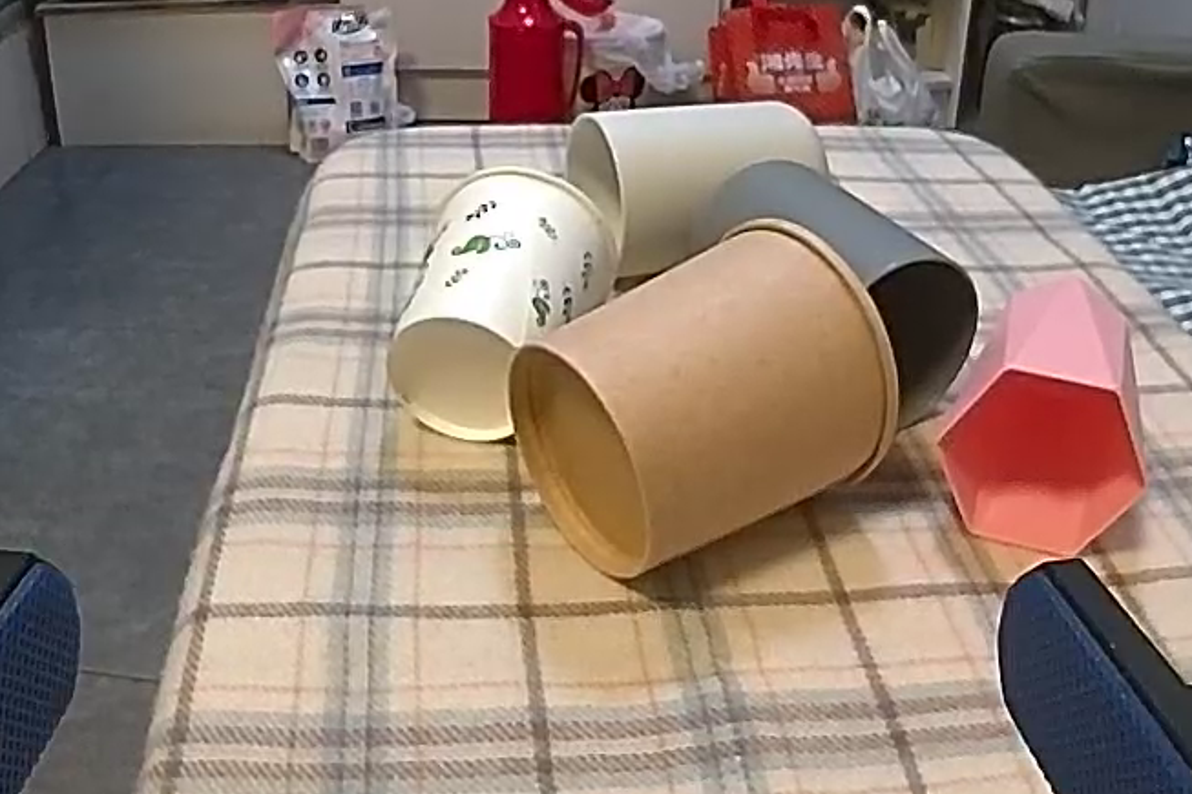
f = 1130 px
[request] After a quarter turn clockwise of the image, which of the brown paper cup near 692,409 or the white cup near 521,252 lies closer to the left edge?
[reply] the brown paper cup
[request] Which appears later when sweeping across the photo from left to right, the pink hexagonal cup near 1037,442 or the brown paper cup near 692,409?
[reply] the pink hexagonal cup
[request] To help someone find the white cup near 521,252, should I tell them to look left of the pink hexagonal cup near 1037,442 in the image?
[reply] yes
